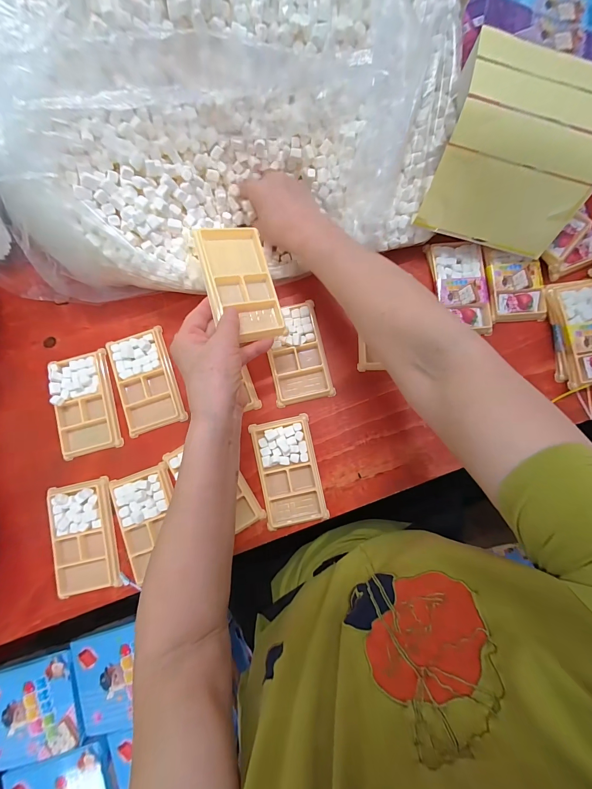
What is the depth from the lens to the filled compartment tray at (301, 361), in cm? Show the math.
Edge pixels: (284, 306), (306, 401)
Actual size across the view ≈ 13.4 cm
Size in the image = sqrt((306 - 284)^2 + (401 - 306)^2) = 98 px
Focal length ≈ 300 px
Distance from the camera = focal length * actual size / size in the image = 300 * 13.4 / 98 = 41.0 cm
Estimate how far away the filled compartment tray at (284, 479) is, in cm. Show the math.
Edge pixels: (275, 420), (298, 524)
Actual size across the view ≈ 14.0 cm
Size in the image = sqrt((298 - 275)^2 + (524 - 420)^2) = 107 px
Distance from the camera = focal length * actual size / size in the image = 300 * 14.0 / 107 = 39.3 cm
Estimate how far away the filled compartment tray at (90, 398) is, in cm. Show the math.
Edge pixels: (73, 357), (92, 452)
Actual size across the view ≈ 13.3 cm
Size in the image = sqrt((92 - 73)^2 + (452 - 357)^2) = 97 px
Distance from the camera = focal length * actual size / size in the image = 300 * 13.3 / 97 = 41.1 cm
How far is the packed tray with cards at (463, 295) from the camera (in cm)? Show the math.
Edge pixels: (466, 243), (481, 334)
Actual size across the view ≈ 12.9 cm
Size in the image = sqrt((481 - 466)^2 + (334 - 243)^2) = 92 px
Distance from the camera = focal length * actual size / size in the image = 300 * 12.9 / 92 = 42.1 cm
